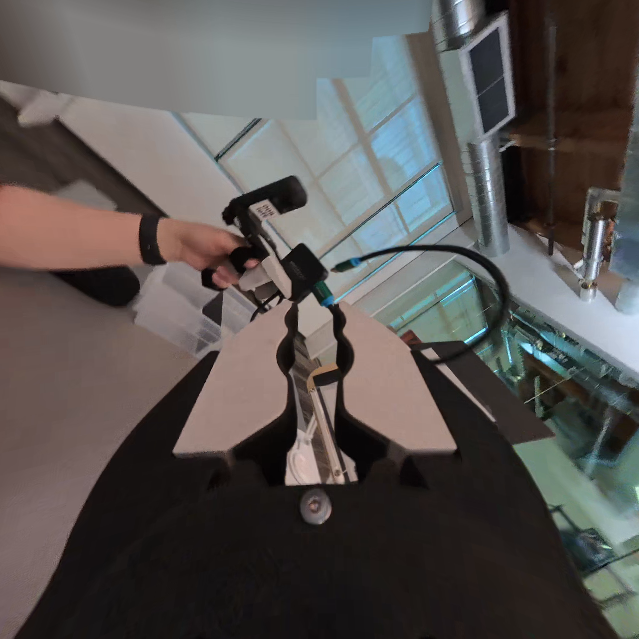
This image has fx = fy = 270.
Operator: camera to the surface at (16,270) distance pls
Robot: ~14.8 in
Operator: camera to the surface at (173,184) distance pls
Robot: ~100.0 in
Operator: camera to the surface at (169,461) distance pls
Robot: ~2.4 in
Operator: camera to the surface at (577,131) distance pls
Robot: ~83.7 in
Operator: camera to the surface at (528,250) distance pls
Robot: ~122.9 in
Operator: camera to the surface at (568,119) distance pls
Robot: ~88.2 in
